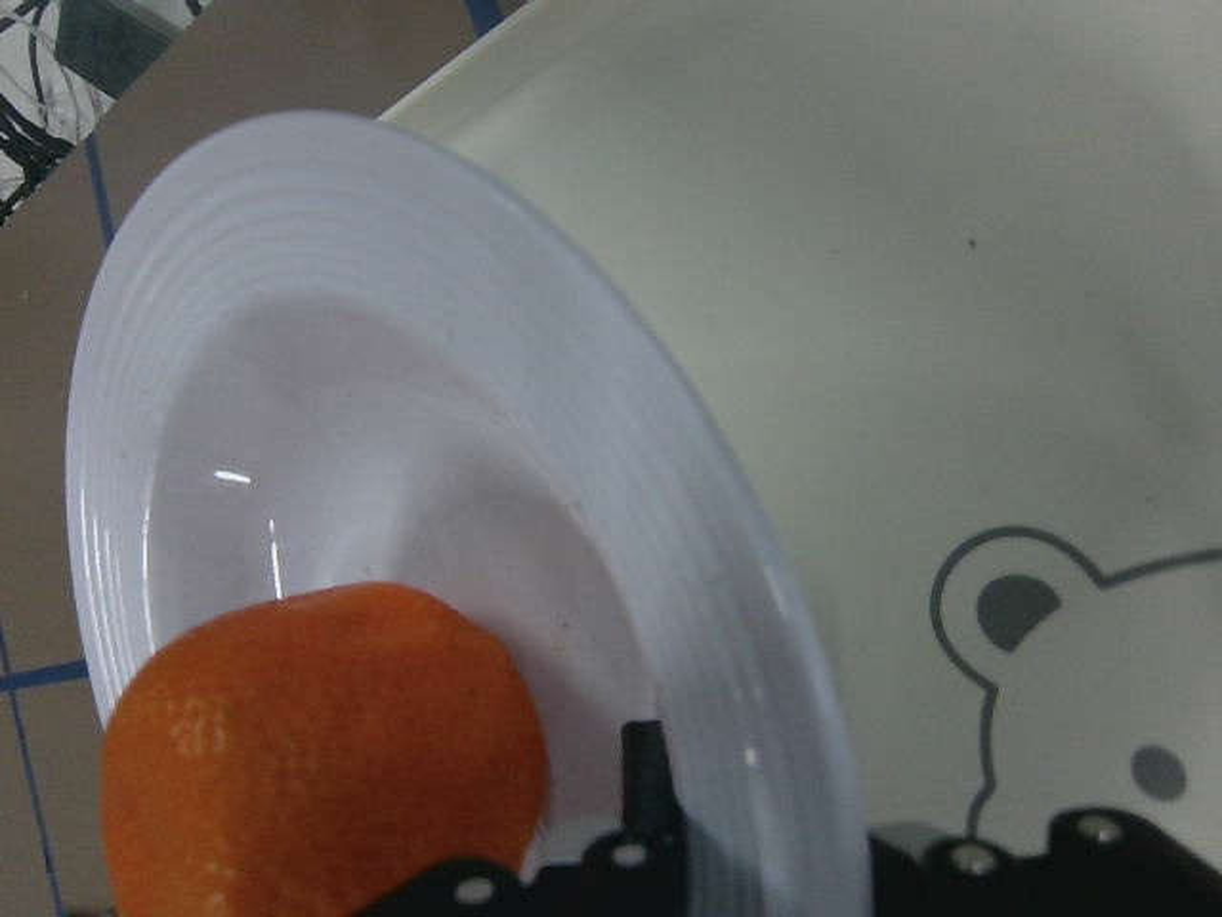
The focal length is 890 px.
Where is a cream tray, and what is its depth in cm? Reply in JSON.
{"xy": [917, 287], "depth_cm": 18.7}
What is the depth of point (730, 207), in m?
0.211
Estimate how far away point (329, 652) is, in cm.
16.1
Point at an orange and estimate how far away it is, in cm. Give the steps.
Pixel: (327, 767)
Endpoints: (101, 800), (537, 713)
Size in pixels = sqrt((537 - 101)^2 + (800 - 713)^2) = 445 px
Physical size ≈ 7.9 cm
Depth = focal length * physical size / size in pixels = 890 * 7.9 / 445 = 15.8 cm
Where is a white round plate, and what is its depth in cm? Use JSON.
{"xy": [384, 251], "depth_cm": 15.2}
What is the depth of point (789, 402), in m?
0.208
